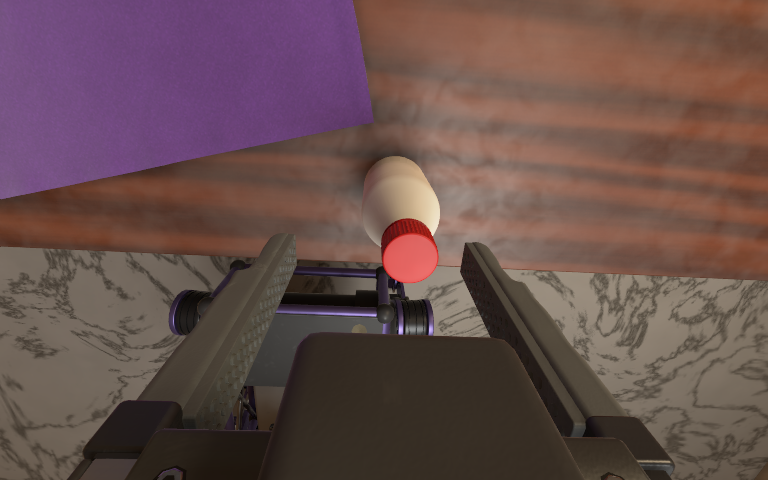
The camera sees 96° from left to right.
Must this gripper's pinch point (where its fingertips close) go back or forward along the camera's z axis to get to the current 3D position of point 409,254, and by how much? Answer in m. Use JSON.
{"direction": "forward", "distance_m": 0.022}

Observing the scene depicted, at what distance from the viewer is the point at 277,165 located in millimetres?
328

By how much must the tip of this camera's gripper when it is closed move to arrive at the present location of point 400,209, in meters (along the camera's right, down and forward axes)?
(0.012, -0.026, 0.051)

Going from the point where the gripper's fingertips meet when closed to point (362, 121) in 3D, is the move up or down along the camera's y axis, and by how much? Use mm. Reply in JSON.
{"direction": "up", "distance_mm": 113}

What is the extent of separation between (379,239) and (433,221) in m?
0.04

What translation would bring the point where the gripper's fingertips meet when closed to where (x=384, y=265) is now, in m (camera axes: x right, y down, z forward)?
(0.002, 0.008, 0.025)

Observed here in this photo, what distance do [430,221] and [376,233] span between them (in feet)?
0.12

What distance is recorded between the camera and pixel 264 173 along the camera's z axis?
1.085 feet

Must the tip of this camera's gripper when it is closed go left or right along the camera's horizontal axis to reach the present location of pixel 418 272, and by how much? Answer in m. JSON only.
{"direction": "right", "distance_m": 0.021}

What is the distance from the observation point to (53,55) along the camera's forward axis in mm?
284

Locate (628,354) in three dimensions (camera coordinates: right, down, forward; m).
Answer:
(1.010, 0.473, 1.426)

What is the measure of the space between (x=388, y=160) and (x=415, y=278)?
0.474 ft

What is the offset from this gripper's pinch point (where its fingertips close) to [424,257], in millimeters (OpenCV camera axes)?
(24, 3, 23)

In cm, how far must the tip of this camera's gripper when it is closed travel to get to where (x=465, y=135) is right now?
20.1

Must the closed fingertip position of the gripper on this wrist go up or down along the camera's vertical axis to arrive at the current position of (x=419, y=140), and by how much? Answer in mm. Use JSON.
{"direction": "up", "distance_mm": 100}

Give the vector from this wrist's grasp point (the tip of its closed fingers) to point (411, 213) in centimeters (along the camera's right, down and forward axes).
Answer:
(1.9, -2.3, 4.8)

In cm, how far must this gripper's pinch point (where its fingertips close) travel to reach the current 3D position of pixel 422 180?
10.4

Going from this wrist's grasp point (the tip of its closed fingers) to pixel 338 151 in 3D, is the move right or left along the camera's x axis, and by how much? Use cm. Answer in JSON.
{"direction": "left", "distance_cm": 4.1}

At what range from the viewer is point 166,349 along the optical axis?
135.1 centimetres

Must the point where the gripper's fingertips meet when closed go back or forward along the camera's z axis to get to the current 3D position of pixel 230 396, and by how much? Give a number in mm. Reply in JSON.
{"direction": "back", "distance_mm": 78}
